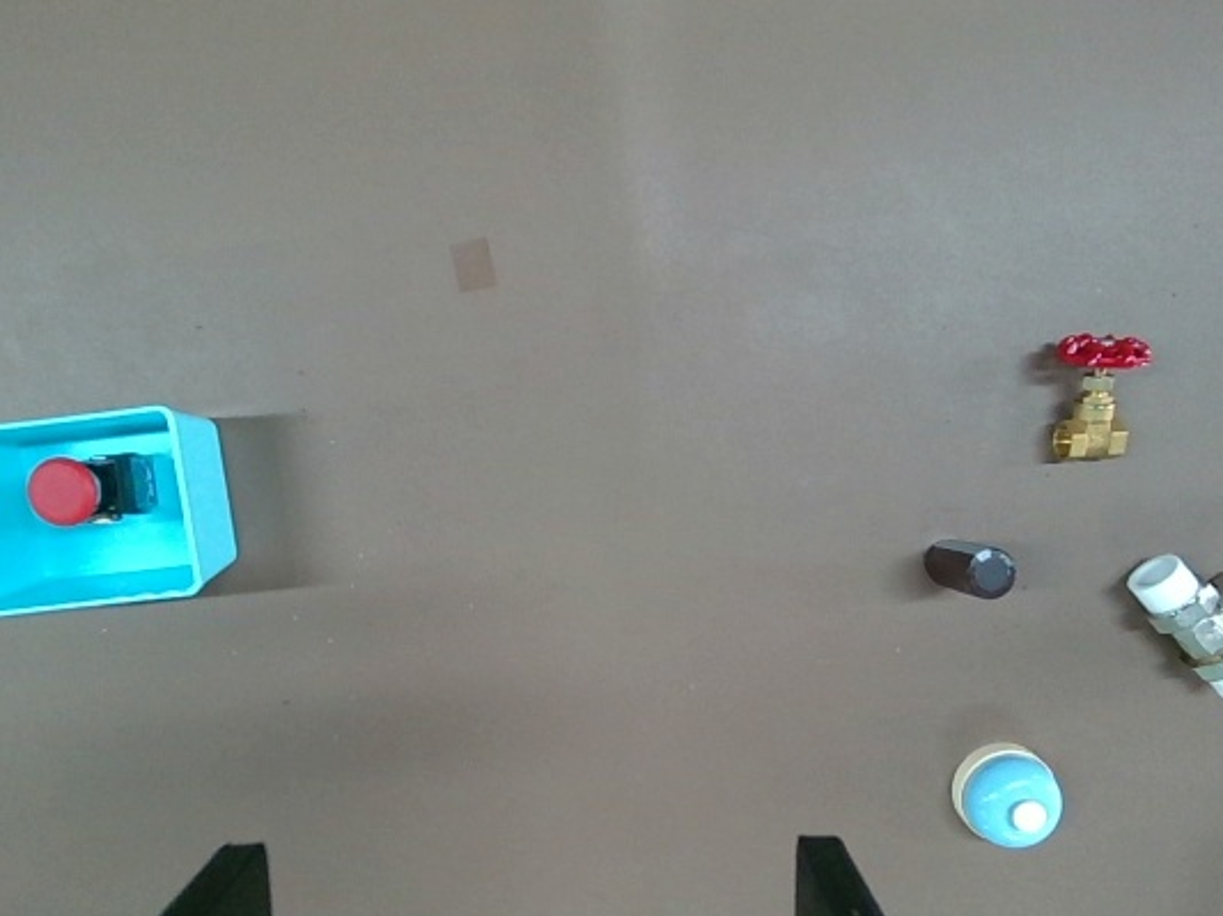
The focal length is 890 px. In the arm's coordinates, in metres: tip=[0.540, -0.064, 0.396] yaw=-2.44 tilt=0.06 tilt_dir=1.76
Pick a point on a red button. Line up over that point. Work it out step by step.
Red button: at (65, 492)
Going straight down, the gripper lands at: (596, 535)
Offset right in the picture: about -0.291 m
Offset up in the picture: about 0.039 m
Picture right, in the arm's axes = (cos(yaw), sin(yaw)) = (cos(-2.44), sin(-2.44)) = (-0.764, -0.645)
Picture up, in the arm's axes = (-sin(yaw), cos(yaw)) = (0.645, -0.764)
Move = offset right * picture right + offset up * picture up = -0.291 * (-0.764, -0.645) + 0.039 * (0.645, -0.764) = (0.247, 0.158) m
New position = tip + move = (0.540, -0.064) + (0.247, 0.158) = (0.787, 0.094) m
Length of the move = sqrt(0.247^2 + 0.158^2) = 0.293 m
Already lined up (within 0.02 m)? 0.293 >= 0.02, so no
